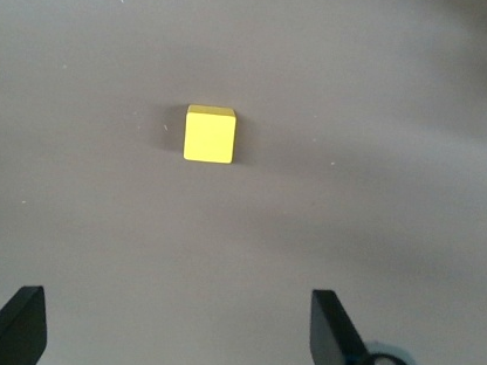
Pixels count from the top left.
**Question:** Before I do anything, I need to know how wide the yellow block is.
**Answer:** 4.9 centimeters

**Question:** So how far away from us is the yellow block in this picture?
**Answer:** 45.4 centimeters

